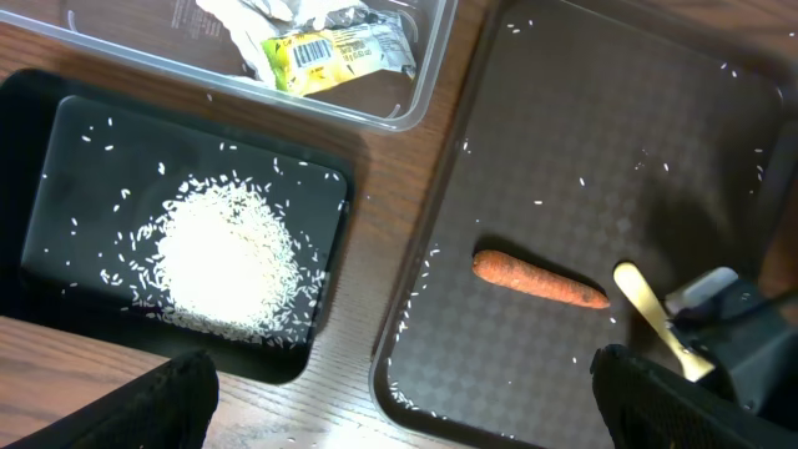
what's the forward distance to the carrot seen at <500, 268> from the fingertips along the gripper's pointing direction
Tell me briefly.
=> 21.4 centimeters in the pointing direction.
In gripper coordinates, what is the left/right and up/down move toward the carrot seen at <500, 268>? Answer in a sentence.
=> Aligning the claw with the carrot seen at <500, 268> in gripper coordinates takes 8.2 centimeters to the right and 10.7 centimeters down.
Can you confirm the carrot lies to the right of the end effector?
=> Yes.
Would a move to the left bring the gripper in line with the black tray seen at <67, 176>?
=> Yes.
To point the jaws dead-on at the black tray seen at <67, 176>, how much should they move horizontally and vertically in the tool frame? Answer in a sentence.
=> You'd move 28.0 centimeters to the left and 4.0 centimeters down.
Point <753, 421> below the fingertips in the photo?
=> Yes.
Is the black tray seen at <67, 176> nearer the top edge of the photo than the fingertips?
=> Yes.
